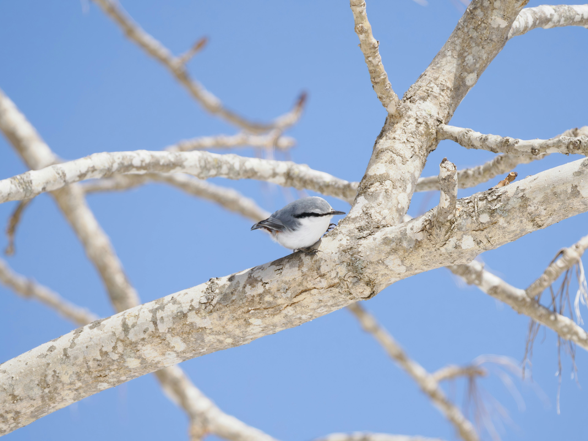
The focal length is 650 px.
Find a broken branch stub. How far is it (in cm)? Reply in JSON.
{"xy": [447, 191], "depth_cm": 78.2}
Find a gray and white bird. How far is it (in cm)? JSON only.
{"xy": [299, 223], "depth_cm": 89.4}
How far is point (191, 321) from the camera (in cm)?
89.5
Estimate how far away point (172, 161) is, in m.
1.175
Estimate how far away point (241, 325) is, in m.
0.893
